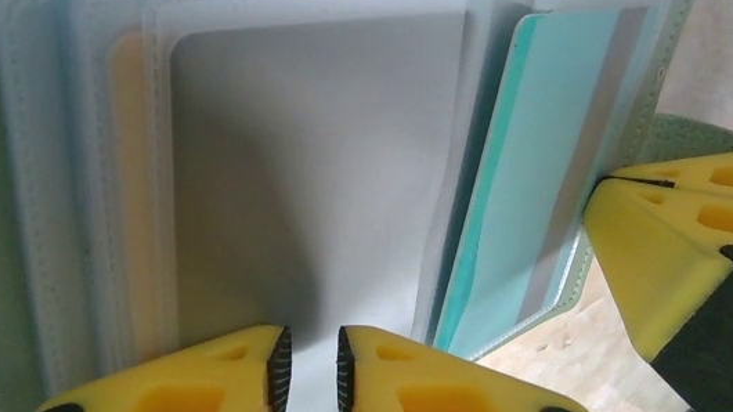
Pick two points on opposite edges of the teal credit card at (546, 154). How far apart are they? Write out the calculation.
True size: about 8.7 cm
Endpoints: (480, 354), (594, 11)
Apparent size = sqrt((594 - 480)^2 + (354 - 11)^2) = 361 px
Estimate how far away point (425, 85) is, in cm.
9.3
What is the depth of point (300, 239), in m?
0.090
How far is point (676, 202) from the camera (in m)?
0.124
